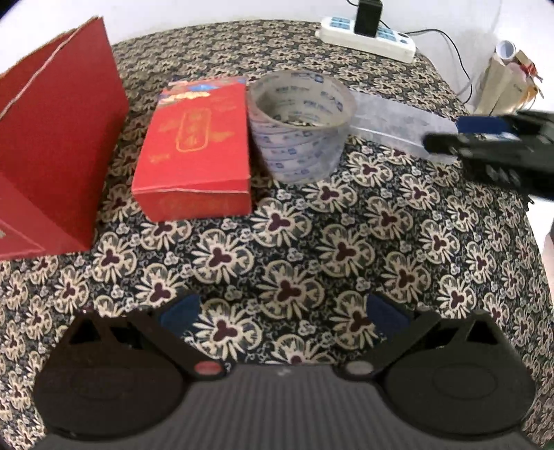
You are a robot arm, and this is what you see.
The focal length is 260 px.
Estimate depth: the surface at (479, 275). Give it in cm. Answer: Around 18.2 cm.
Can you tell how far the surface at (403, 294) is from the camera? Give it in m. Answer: Roughly 0.173 m.
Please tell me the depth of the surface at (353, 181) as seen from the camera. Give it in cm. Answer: The surface at (353, 181) sits about 21.4 cm away.
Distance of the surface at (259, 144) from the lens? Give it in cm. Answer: The depth is 18.5 cm.
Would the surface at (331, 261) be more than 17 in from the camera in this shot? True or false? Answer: False
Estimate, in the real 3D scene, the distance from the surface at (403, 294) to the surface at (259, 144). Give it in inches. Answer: Approximately 6.1 in.
